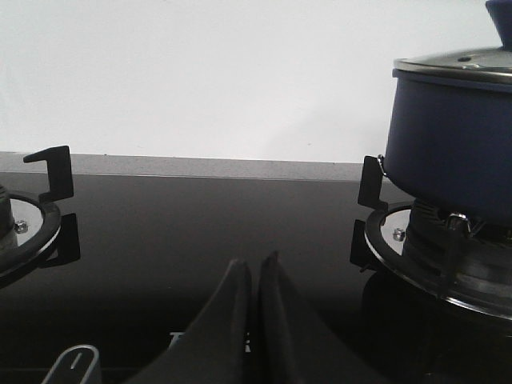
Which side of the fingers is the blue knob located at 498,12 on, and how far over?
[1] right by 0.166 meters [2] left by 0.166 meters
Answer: 1
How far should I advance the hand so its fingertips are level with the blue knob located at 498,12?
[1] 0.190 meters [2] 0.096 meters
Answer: 1
